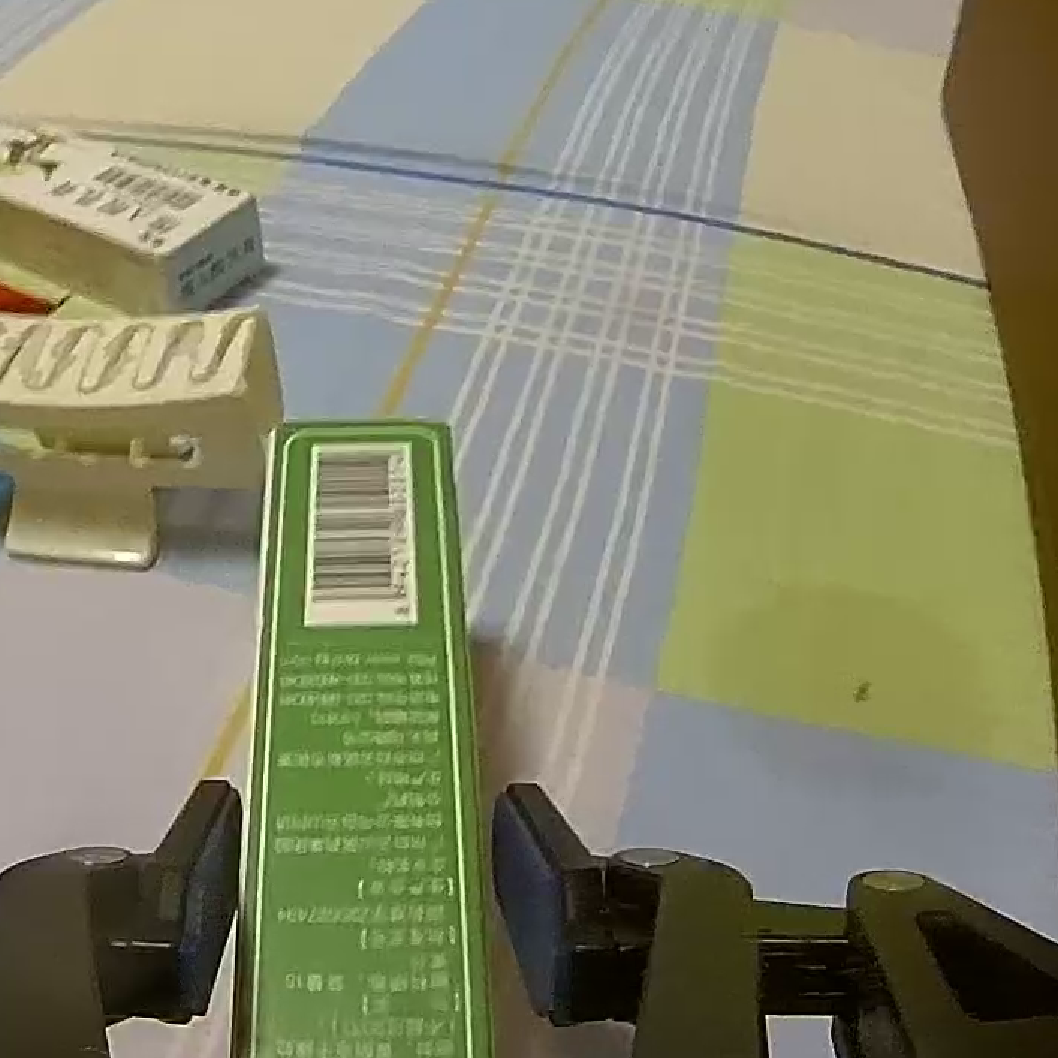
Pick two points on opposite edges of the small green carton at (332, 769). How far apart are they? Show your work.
Actual size ≈ 2.5 cm
Opposite edges: (253, 769), (475, 769)
Size in the image = 475 − 253 = 222 px
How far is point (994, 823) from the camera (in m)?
0.19
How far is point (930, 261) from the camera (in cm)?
30.8
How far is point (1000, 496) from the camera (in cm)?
24.5
